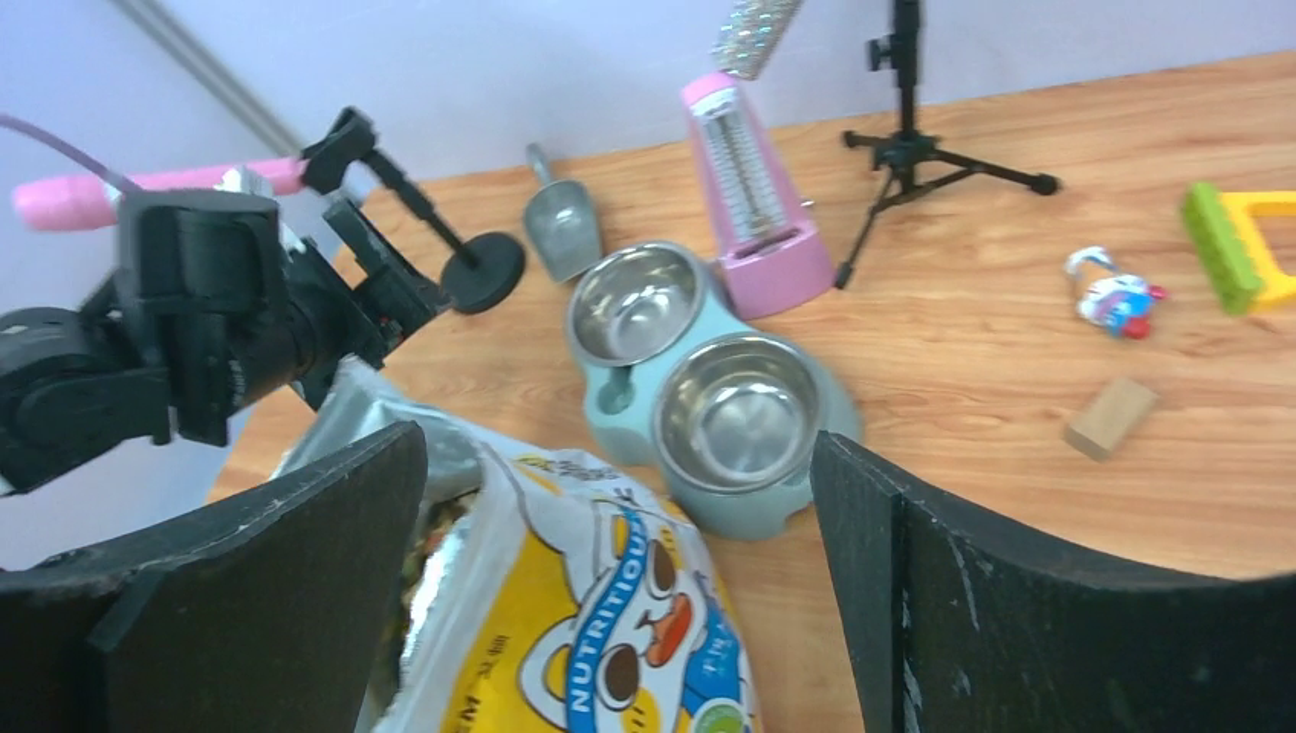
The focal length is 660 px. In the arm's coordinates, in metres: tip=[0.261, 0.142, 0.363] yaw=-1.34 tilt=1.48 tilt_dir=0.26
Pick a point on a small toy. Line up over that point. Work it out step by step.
Small toy: at (1117, 297)
Where the gripper would land: (841, 676)
Offset right in the picture ≈ 0.225 m
Offset up in the picture ≈ 0.214 m
Picture right, in the arm's axes = (cos(yaw), sin(yaw)) = (cos(-1.34), sin(-1.34)) = (0.229, -0.973)
Picture up, in the arm's axes = (-sin(yaw), cos(yaw)) = (0.973, 0.229)
Move = offset right × picture right + offset up × picture up = 0.225 × (0.229, -0.973) + 0.214 × (0.973, 0.229) = (0.260, -0.170) m
New position = tip + move = (0.261, 0.142) + (0.260, -0.170) = (0.521, -0.028) m
Distance to move = √(0.260² + (-0.170)²) = 0.311 m
Lined up before moving (within 0.02 m)? 0.311 ≥ 0.02, so no
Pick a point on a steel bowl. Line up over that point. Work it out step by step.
Steel bowl: at (735, 408)
Where the gripper would land: (841, 676)
Offset right in the picture ≈ -0.047 m
Offset up in the picture ≈ 0.197 m
Picture right, in the arm's axes = (cos(yaw), sin(yaw)) = (cos(-1.34), sin(-1.34)) = (0.229, -0.973)
Picture up, in the arm's axes = (-sin(yaw), cos(yaw)) = (0.973, 0.229)
Move = offset right × picture right + offset up × picture up = -0.047 × (0.229, -0.973) + 0.197 × (0.973, 0.229) = (0.181, 0.091) m
New position = tip + move = (0.261, 0.142) + (0.181, 0.091) = (0.442, 0.233) m
Distance to move = √(0.181² + 0.091²) = 0.203 m
Lined up before moving (within 0.02 m)? 0.203 ≥ 0.02, so no
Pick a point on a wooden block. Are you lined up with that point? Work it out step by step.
Wooden block: at (1122, 403)
Where the gripper would land: (841, 676)
Offset right in the picture ≈ 0.204 m
Offset up in the picture ≈ 0.142 m
Picture right, in the arm's axes = (cos(yaw), sin(yaw)) = (cos(-1.34), sin(-1.34)) = (0.229, -0.973)
Picture up, in the arm's axes = (-sin(yaw), cos(yaw)) = (0.973, 0.229)
Move = offset right × picture right + offset up × picture up = 0.204 × (0.229, -0.973) + 0.142 × (0.973, 0.229) = (0.185, -0.166) m
New position = tip + move = (0.261, 0.142) + (0.185, -0.166) = (0.446, -0.024) m
Distance to move = √(0.185² + (-0.166)²) = 0.249 m
Lined up (within 0.02 m)? 0.249 ≥ 0.02, so no
